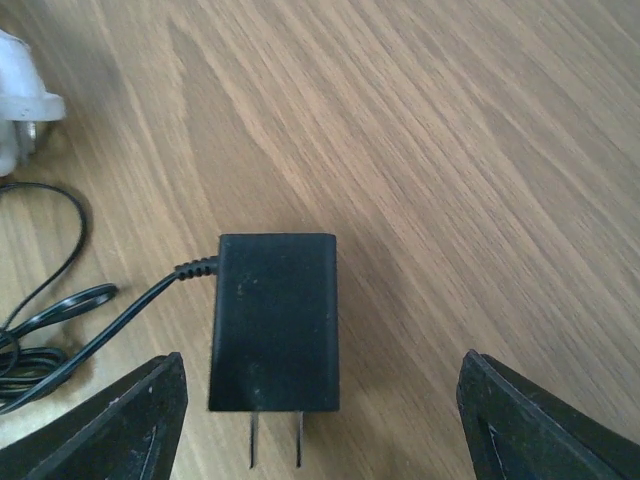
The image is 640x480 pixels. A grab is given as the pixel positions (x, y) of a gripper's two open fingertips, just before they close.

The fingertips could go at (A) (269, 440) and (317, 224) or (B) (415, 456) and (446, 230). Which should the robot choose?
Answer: A

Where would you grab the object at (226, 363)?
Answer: [[202, 325], [376, 323]]

